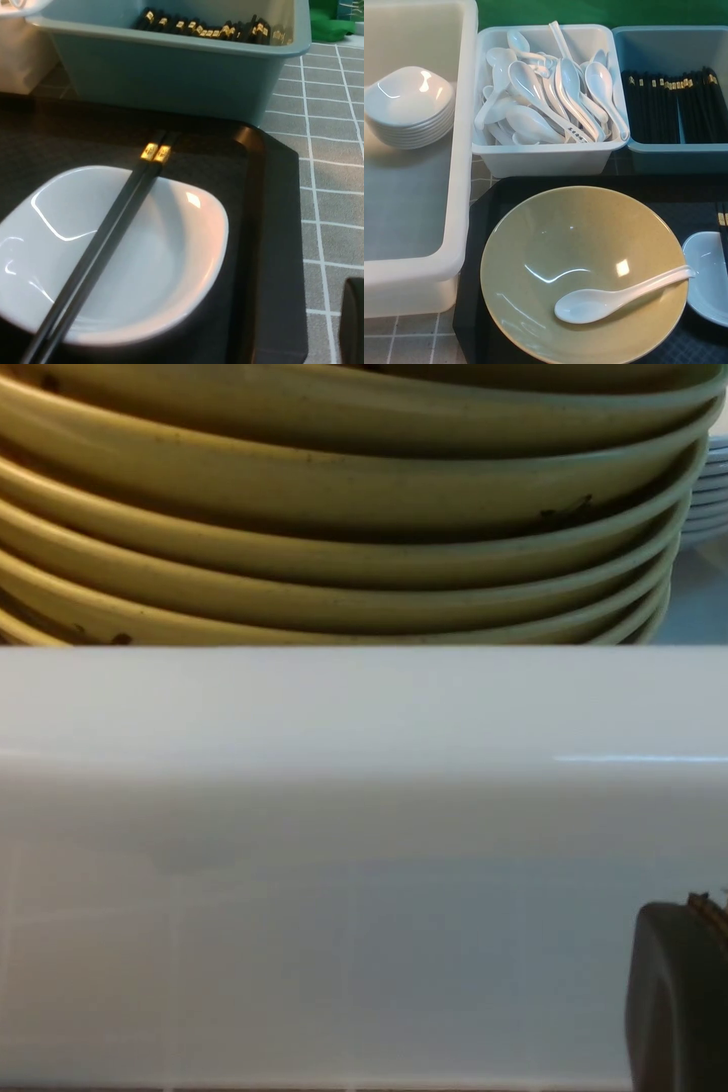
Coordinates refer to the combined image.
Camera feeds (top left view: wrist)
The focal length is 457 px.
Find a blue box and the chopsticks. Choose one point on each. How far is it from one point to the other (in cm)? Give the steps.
Blue box: at (181, 71), depth: about 36.4 cm
Chopsticks: at (109, 237), depth: about 26.5 cm
Gap in the image plane: about 12.6 cm
Depth gap = 36.4 - 26.5 = 9.9 cm
Straight-line distance = sqrt(gap in the image plane^2 + depth gap^2) = sqrt(12.6^2 + 9.9^2) = 16.0 cm
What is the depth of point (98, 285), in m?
0.262
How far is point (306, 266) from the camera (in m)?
0.297
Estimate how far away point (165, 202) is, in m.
0.295
